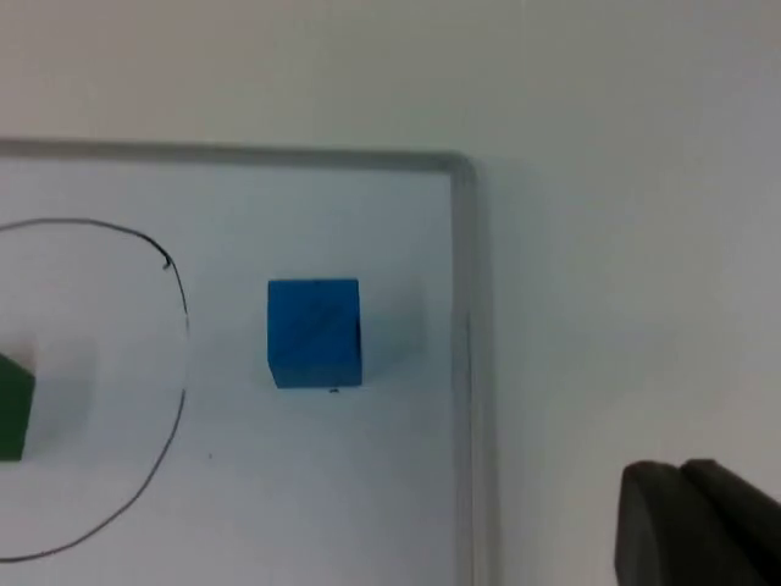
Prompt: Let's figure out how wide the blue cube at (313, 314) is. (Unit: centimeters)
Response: Edge to edge, the blue cube at (313, 314) spans 4.8 centimeters.

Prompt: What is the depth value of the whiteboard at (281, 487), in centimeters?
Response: Measured from the camera, the whiteboard at (281, 487) is 40.2 centimeters away.

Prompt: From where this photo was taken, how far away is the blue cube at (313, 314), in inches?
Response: The depth of the blue cube at (313, 314) is 15.3 inches.

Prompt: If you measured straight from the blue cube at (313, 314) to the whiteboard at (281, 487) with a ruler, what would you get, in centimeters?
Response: A string stretched from the blue cube at (313, 314) to the whiteboard at (281, 487) would measure 9.7 centimeters.

